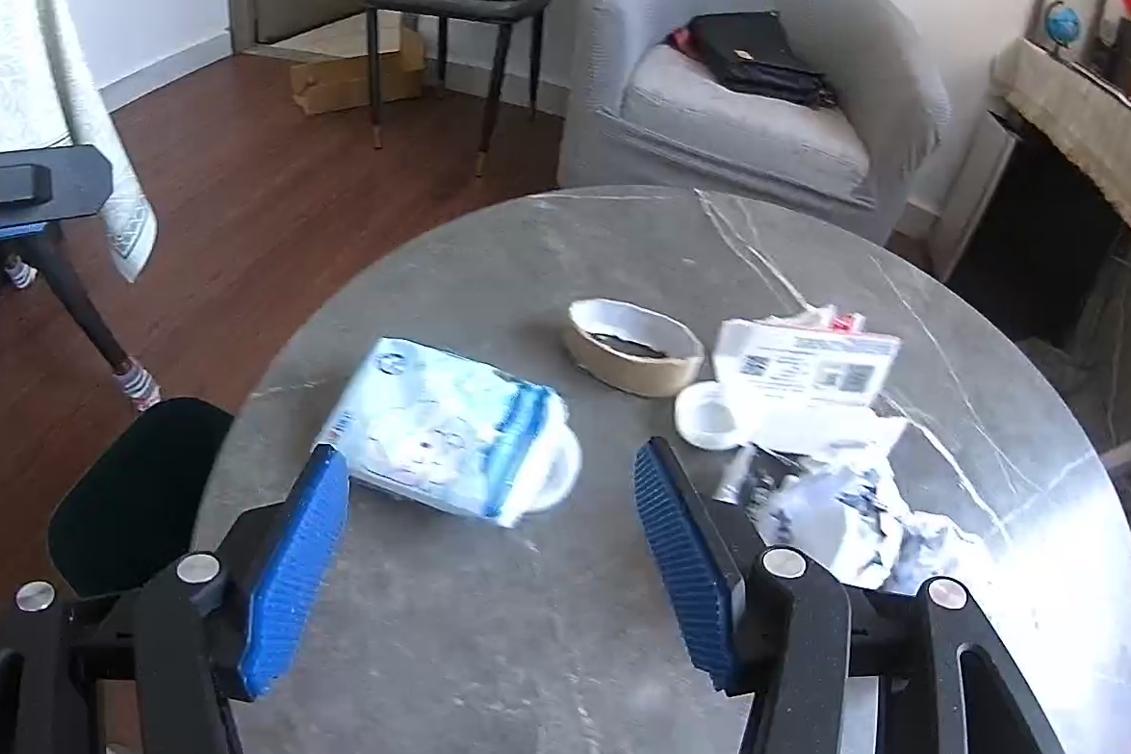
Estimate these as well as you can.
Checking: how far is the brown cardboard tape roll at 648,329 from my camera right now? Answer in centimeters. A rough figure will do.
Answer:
26 cm or so.
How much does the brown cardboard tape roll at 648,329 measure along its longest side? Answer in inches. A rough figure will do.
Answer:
I'd say 2 in.
